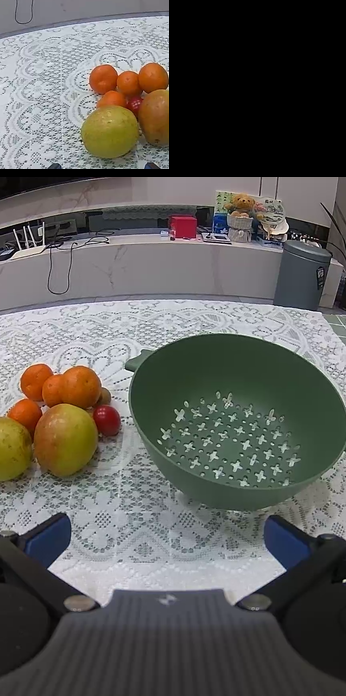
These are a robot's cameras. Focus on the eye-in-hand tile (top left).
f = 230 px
Would a 20 centimetres slot accommodate the yellow-green round fruit located at (109,131) widthwise?
Answer:
Yes
Please tell me the depth of the yellow-green round fruit located at (109,131) as seen from the camera. Measure in cm. Round it. Don't use digits.
Answer:
Twenty-five centimetres
Give the depth of the mango located at (162,116) relative to the camera. Measure in cm. Round it. Don't use digits.
Answer:
Twenty-seven centimetres
